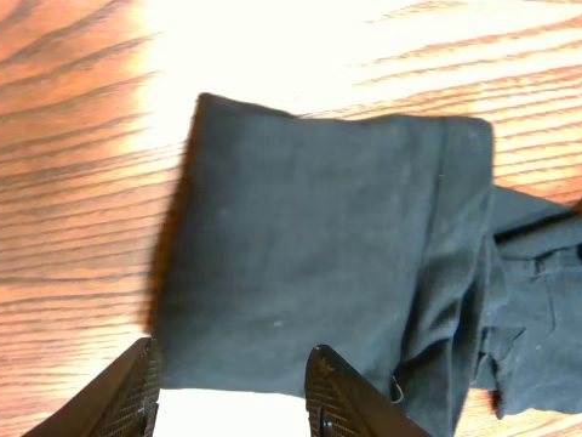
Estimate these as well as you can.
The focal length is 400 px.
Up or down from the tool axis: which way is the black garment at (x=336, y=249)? It's down in the gripper's frame.
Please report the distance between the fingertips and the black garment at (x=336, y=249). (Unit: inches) Close to 5.0in.
